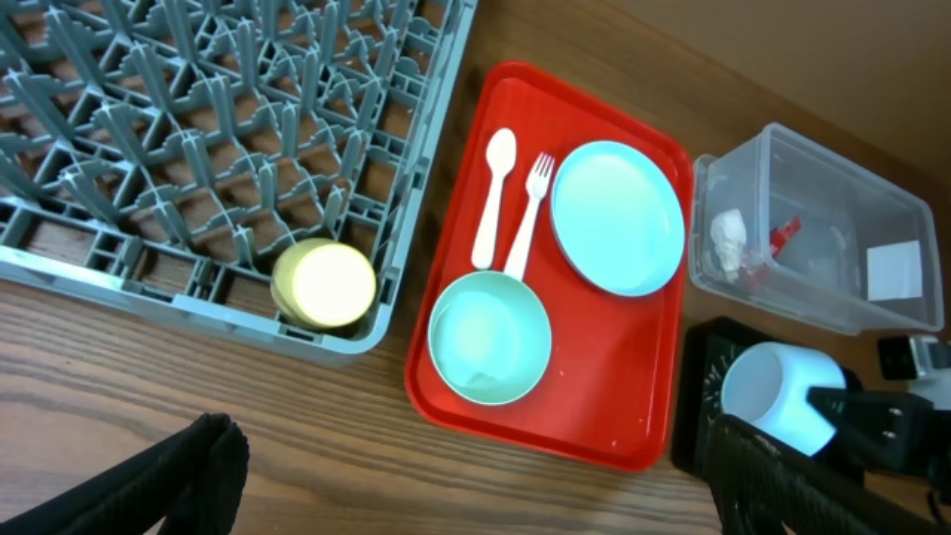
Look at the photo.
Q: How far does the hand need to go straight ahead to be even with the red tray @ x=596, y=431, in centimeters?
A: 30.6
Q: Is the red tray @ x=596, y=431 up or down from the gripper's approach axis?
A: down
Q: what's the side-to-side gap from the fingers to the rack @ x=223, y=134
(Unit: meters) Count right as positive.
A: -0.220
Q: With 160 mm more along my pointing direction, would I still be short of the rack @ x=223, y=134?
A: Yes.
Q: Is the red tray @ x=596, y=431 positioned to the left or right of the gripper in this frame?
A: right
